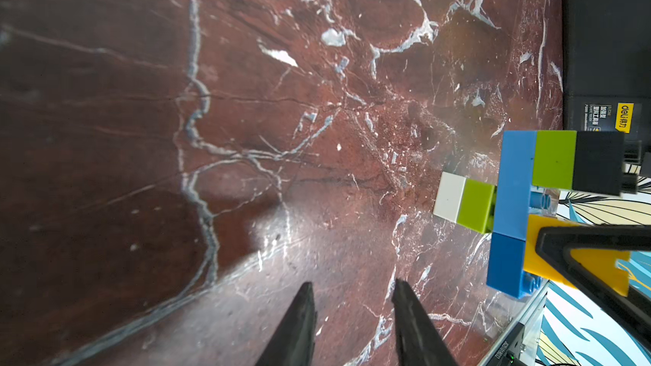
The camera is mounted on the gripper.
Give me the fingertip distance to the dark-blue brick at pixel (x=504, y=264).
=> Approx. 11.6cm.
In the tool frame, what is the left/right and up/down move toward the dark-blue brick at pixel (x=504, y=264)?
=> 9.5cm to the right, then 4.6cm down.
